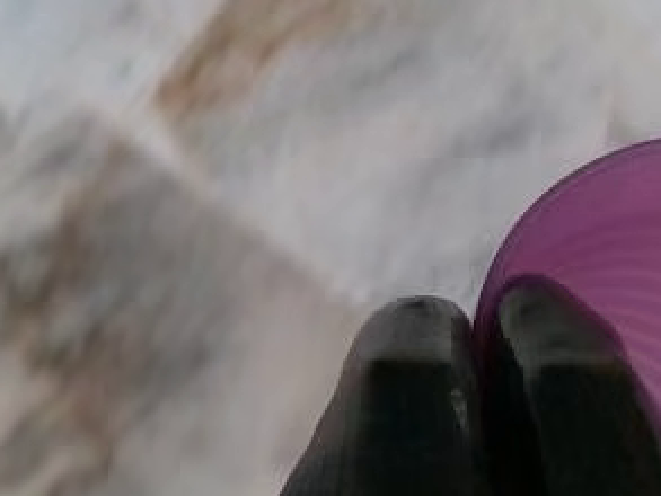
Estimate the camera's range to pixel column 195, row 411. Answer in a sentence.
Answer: Measured from the camera, pixel column 195, row 411 is 0.788 m away.
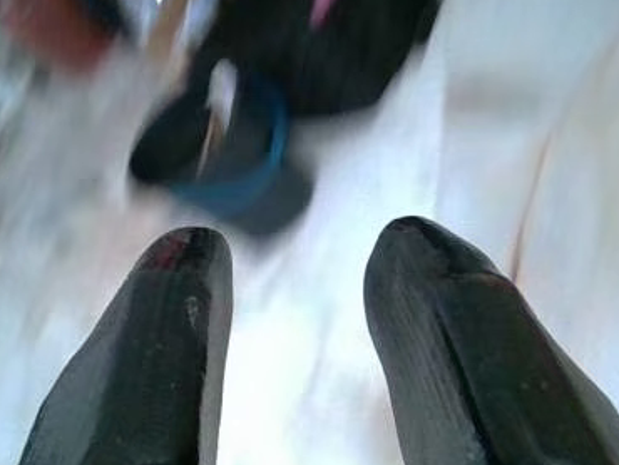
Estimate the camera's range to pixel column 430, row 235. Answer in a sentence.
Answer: Measured from the camera, pixel column 430, row 235 is 0.092 m away.
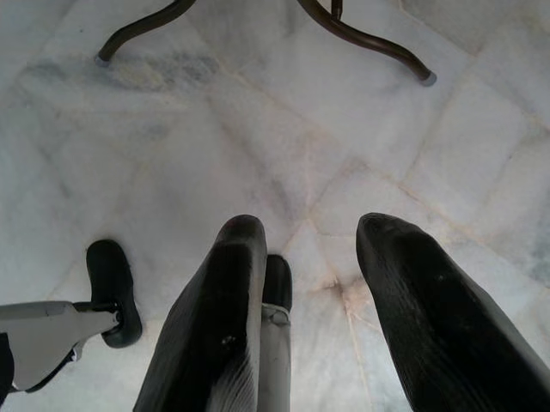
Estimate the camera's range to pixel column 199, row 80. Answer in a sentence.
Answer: Measured from the camera, pixel column 199, row 80 is 0.674 m away.
